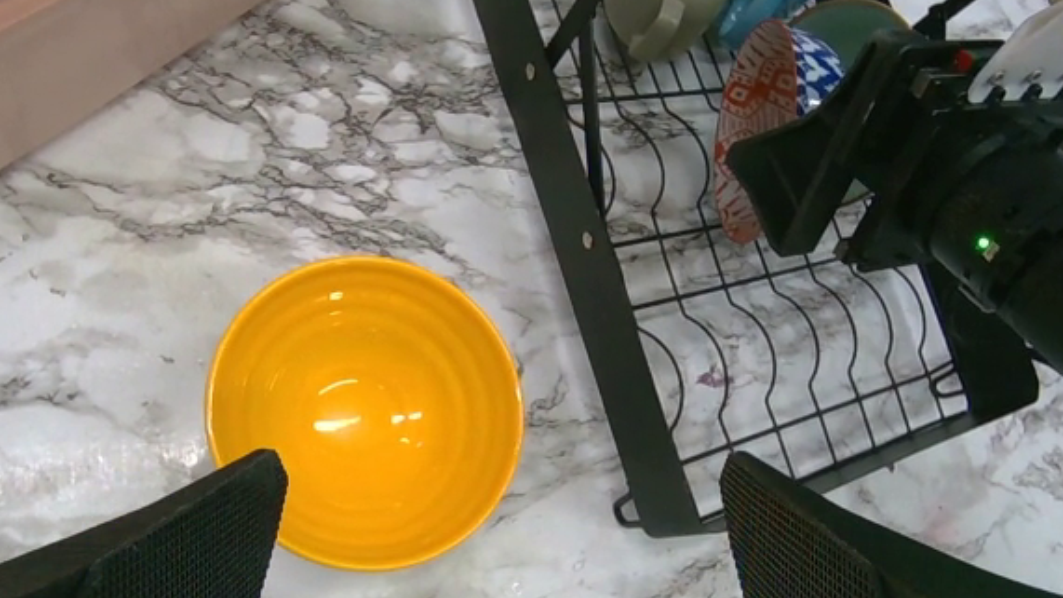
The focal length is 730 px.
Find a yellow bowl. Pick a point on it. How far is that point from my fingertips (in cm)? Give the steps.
Where the fingertips would meet: pixel (502, 468), depth ≈ 14.9 cm
Yellow bowl: pixel (365, 408), depth ≈ 33.0 cm
Forward = object depth − fingertip depth = 33.0 − 14.9 = 18.1 cm
Right of the fingertips ≈ -7.0 cm
Down from the fingertips ≈ -0.4 cm
Total distance = √(forward² + right² + down²) = √(18.1² + (-7.0)² + (-0.4)²) = 19.4 cm
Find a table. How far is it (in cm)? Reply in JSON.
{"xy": [157, 198], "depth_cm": 34.5}
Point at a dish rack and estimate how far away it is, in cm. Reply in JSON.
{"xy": [568, 237], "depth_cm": 37.6}
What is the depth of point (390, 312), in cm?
31.9
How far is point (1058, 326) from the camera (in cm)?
24.9
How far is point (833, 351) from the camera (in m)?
0.488
